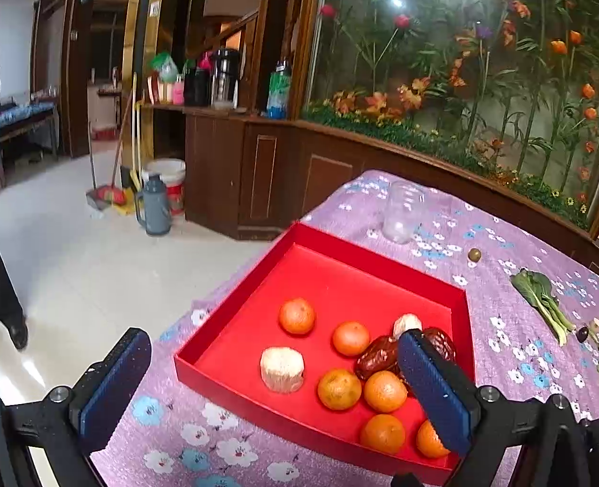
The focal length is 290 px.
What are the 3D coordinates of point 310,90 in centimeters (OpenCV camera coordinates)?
(7.3, -81.6, 141.6)

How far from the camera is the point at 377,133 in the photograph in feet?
4.439

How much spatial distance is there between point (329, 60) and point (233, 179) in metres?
0.840

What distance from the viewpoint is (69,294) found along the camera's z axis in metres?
1.118

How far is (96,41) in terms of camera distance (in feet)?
9.577

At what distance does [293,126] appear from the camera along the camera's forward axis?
1437 mm

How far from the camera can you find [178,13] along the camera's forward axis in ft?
4.723

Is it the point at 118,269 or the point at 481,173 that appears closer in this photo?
the point at 481,173

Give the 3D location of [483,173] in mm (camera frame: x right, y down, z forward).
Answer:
(924, -345, 1223)

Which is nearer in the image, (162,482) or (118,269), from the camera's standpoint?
(162,482)

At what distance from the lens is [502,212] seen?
119.0 cm

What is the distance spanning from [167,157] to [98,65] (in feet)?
10.841

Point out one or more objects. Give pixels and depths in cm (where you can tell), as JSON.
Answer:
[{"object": "clear jar", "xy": [404, 212]}, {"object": "wooden cabinet", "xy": [276, 176], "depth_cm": 160.3}, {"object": "red tray", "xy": [352, 275], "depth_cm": 35.4}]

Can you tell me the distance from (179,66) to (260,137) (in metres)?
0.984

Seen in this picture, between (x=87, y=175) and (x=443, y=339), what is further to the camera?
(x=87, y=175)

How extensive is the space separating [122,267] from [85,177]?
1.582m

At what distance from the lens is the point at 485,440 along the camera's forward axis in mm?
48

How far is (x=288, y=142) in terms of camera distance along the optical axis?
150.6 cm
